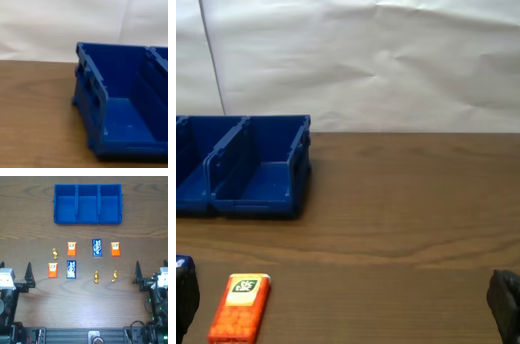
Judging by eye, pixel <27, 122> is 447 millimetres from the camera.
The depth of pixel <128, 37> is 626 millimetres.
Relative to the camera, pixel <82, 103> sits at a depth of 452 millimetres.
A straight line from pixel <123, 144> to pixel <27, 122> would be 129 millimetres long.
From the viewpoint of this photo, pixel <25, 58> is 606 millimetres away.
From where the picture was taken, pixel <25, 35> is about 588 millimetres away.
The segment joining pixel <97, 75> and pixel <25, 35> has a length of 231 millimetres.
